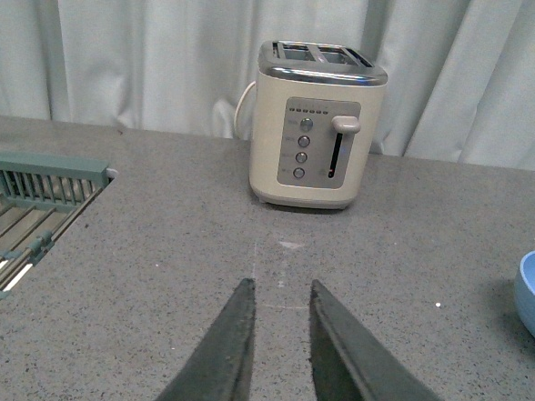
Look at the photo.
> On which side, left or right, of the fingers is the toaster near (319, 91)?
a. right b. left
a.
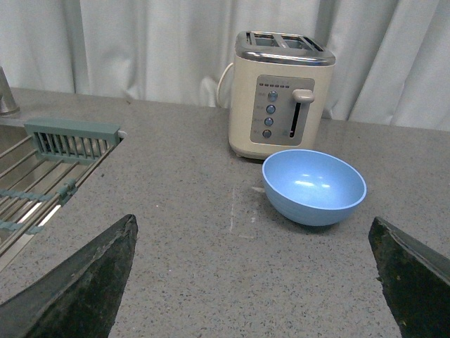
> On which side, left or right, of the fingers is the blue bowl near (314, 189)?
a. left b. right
b.
